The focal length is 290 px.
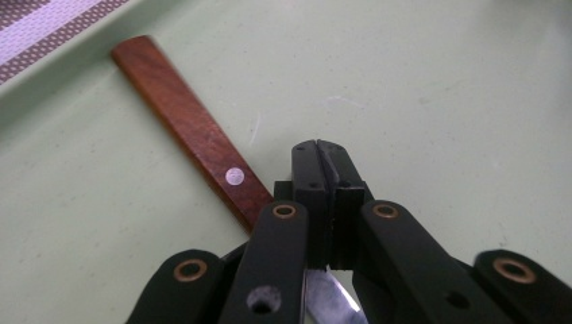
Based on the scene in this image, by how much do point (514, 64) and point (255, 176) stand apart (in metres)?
0.173

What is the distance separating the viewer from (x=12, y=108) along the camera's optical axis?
0.089 meters

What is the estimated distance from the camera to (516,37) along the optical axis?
7.11 inches

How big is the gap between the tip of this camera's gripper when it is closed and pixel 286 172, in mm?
10

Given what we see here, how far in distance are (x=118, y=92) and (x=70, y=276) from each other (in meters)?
0.062

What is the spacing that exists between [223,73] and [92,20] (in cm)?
5.6

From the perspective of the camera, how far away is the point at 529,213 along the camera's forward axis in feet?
0.450

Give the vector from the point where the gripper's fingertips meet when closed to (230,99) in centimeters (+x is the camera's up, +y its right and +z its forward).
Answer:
(2.7, -3.2, 0.5)

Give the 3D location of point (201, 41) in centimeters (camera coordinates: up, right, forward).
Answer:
(5.0, -3.5, 12.2)

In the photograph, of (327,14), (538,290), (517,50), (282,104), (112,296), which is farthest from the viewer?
(517,50)

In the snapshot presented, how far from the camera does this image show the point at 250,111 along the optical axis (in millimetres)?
117

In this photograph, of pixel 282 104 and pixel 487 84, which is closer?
pixel 282 104

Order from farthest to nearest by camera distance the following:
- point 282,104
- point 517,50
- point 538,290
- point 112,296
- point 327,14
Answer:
point 517,50 > point 327,14 > point 282,104 > point 112,296 > point 538,290

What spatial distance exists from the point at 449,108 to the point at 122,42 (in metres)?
0.149

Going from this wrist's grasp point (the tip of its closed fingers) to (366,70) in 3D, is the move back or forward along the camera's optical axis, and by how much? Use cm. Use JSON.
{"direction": "forward", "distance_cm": 2.9}

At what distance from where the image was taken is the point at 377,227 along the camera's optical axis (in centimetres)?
6.6

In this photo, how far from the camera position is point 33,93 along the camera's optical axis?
0.092 metres

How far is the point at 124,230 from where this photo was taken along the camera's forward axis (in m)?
0.092

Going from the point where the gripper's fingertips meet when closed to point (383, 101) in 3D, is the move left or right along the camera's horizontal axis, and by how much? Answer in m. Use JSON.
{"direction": "right", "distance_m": 0.036}

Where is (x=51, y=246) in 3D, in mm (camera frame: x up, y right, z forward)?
(-25, -69, 86)

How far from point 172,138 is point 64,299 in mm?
57

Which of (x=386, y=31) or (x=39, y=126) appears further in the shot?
(x=386, y=31)

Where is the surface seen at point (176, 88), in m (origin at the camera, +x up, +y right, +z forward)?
(0.027, -0.041, 0.108)

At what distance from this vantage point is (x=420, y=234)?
0.208ft

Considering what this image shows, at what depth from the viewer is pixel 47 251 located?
8.5 cm

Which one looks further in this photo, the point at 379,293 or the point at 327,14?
the point at 327,14

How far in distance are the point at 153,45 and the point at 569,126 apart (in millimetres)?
220
